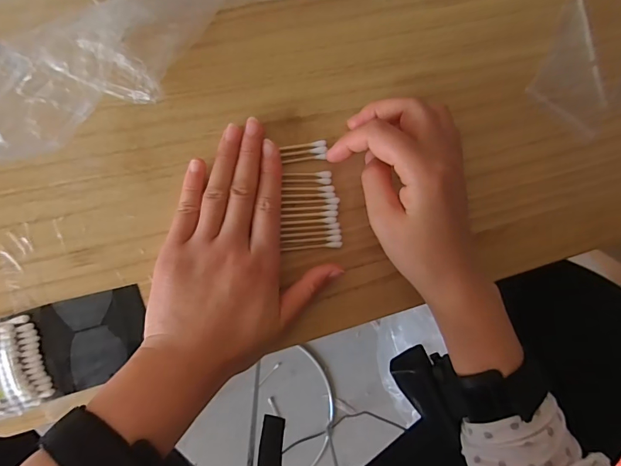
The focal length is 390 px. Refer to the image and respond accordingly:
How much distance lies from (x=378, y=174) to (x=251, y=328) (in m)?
0.128

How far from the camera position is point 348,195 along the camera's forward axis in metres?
0.287

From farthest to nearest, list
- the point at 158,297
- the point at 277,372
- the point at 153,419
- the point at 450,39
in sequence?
the point at 277,372, the point at 450,39, the point at 158,297, the point at 153,419

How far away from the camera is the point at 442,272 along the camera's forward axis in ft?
0.774

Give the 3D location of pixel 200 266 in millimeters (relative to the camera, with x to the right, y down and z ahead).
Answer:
(-70, 21, 252)

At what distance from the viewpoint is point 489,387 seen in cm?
23.7

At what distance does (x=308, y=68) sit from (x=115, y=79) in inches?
5.10

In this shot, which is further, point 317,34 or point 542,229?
point 542,229

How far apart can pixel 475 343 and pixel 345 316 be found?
0.303ft

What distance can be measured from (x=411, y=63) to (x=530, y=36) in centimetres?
10.0

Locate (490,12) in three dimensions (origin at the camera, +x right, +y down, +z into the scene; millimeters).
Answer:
(138, -169, 290)

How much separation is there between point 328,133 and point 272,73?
57 millimetres

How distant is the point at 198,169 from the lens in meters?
0.260

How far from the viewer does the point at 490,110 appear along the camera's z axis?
0.293 metres

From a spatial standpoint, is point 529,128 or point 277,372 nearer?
point 529,128

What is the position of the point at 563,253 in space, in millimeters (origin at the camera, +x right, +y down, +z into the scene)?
(205, 17, 308)

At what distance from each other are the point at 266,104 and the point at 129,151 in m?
0.099

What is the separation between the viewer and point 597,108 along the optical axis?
299mm

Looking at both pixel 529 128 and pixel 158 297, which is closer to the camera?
pixel 158 297

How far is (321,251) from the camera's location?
28.5 centimetres

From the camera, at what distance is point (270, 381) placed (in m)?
0.809

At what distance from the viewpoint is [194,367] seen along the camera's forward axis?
0.765 feet

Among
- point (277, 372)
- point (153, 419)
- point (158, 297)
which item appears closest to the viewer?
point (153, 419)
